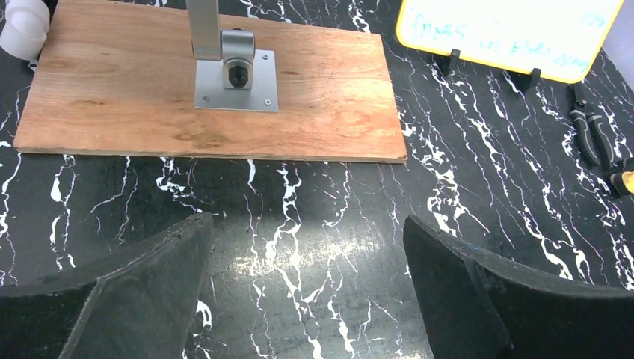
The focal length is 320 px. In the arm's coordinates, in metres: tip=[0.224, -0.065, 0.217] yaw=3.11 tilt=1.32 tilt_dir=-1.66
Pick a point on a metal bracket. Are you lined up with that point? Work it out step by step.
Metal bracket: pixel (235, 75)
Where the gripper would land, going straight down: (260, 282)
Error right in the image ≈ -0.050 m
Error up in the image ≈ 0.215 m
Image right, in the arm's axes = (cos(yaw), sin(yaw)) = (cos(3.11), sin(3.11)) = (-1.000, 0.032)
Image up, in the arm's axes = (-sin(yaw), cos(yaw)) = (-0.032, -1.000)
Move = error right * image right + error up * image up = -0.050 * (-1.000, 0.032) + 0.215 * (-0.032, -1.000) = (0.043, -0.217) m
Target = tip + move = (0.224, -0.065) + (0.043, -0.217) = (0.267, -0.282) m
Distance to move = sqrt(0.043^2 + (-0.217)^2) = 0.221 m
Lined up (within 0.02 m)? 0.221 >= 0.02, so no
